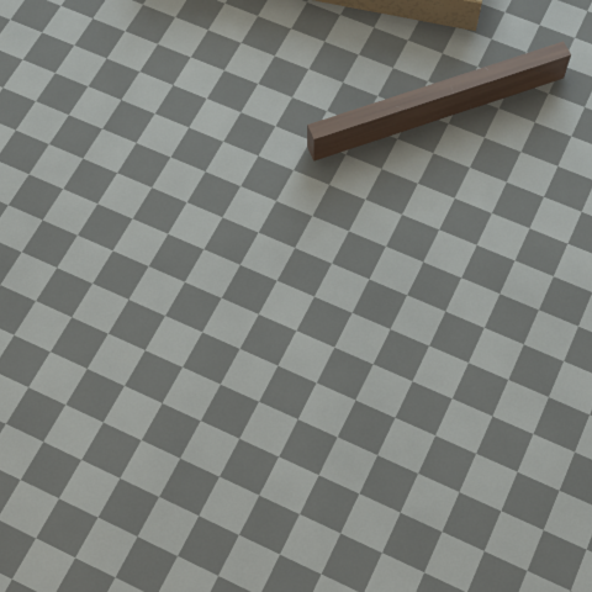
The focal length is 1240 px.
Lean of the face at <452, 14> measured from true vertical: 0 degrees
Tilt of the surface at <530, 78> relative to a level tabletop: 90 degrees
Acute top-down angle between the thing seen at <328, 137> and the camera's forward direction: 69 degrees
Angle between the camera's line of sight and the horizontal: 64 degrees
